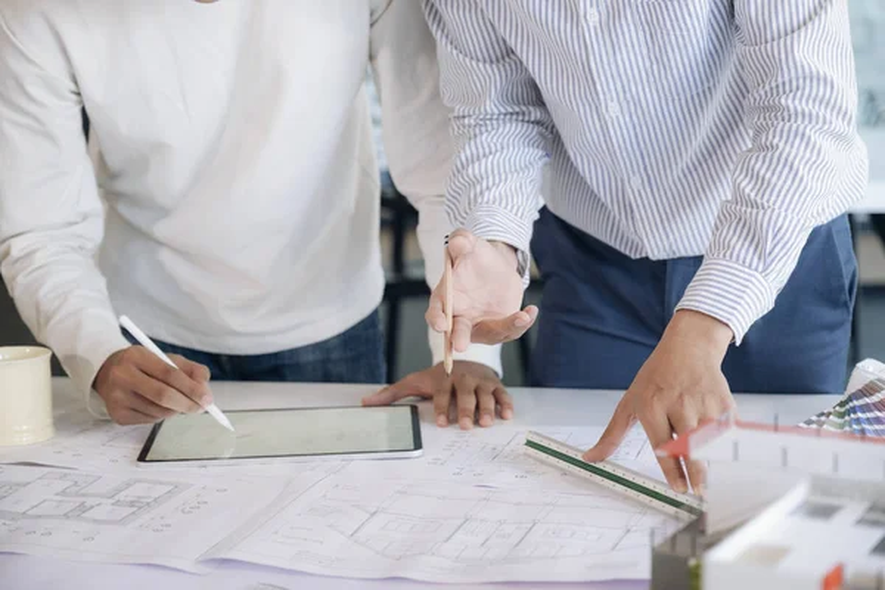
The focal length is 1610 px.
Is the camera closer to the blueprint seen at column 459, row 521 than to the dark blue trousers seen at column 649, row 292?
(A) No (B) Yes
B
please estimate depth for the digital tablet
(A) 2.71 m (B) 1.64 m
B
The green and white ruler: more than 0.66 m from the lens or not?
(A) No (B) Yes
B
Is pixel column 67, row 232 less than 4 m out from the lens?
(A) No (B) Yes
B
